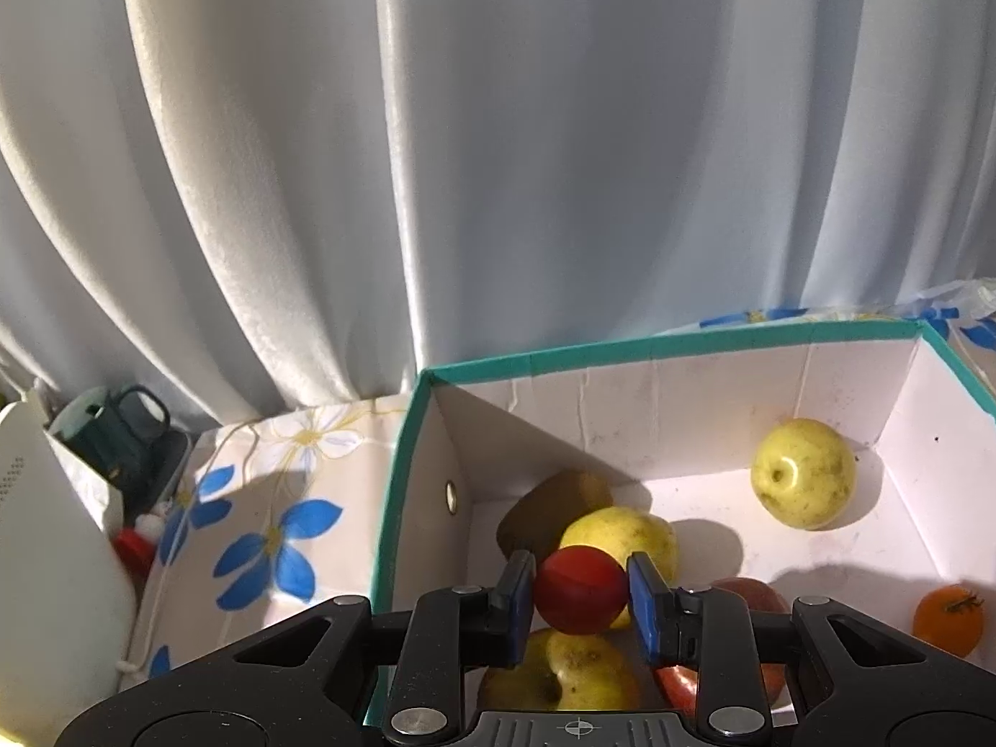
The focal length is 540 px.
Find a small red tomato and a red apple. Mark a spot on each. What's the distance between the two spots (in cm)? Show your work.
Small red tomato: at (581, 584), depth ≈ 13.1 cm
Red apple: at (677, 682), depth ≈ 20.6 cm
Offset in the image plane ≈ 7.8 cm
Depth offset = 20.6 - 13.1 = 7.5 cm
Straight-line distance = sqrt(offset in the image plane^2 + depth offset^2) = sqrt(7.8^2 + 7.5^2) = 10.8 cm
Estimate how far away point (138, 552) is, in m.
0.304
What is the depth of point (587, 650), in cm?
20.7
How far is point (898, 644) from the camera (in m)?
0.073
